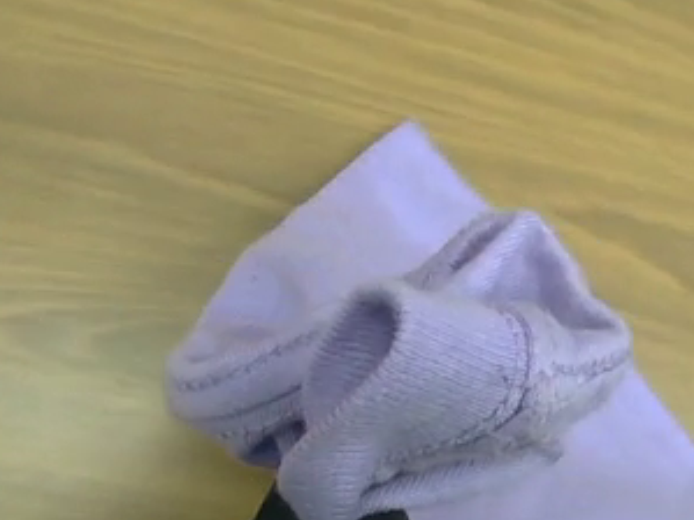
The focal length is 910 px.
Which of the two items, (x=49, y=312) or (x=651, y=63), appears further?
(x=651, y=63)

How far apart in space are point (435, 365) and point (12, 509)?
0.612 ft

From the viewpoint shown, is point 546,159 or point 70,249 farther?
point 546,159

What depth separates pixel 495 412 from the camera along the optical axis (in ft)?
0.382

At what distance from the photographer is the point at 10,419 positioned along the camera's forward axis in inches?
10.22

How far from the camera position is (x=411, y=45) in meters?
0.316

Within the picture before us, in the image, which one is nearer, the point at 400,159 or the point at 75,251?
the point at 75,251

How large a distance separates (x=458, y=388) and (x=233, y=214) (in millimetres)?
184

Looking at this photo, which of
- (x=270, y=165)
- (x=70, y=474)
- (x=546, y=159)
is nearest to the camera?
(x=70, y=474)

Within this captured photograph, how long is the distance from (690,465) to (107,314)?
0.642 ft

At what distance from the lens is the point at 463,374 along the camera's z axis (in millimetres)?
113

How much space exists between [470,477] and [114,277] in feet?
0.573

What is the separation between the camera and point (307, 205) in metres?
0.282

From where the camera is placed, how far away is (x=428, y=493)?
12.4 centimetres

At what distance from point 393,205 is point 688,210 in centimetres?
11.3

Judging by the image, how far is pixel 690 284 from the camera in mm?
317

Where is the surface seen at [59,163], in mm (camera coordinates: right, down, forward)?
(-86, -28, 281)

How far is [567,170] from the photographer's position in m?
0.317

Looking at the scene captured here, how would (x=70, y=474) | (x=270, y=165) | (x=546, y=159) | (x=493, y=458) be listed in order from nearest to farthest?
1. (x=493, y=458)
2. (x=70, y=474)
3. (x=270, y=165)
4. (x=546, y=159)

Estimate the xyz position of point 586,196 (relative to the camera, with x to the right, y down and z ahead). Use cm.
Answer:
(8.3, -2.2, 31.6)

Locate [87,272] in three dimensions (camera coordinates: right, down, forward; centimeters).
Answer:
(-7.7, 0.4, 27.5)

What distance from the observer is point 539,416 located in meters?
0.120

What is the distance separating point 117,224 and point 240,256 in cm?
3.8
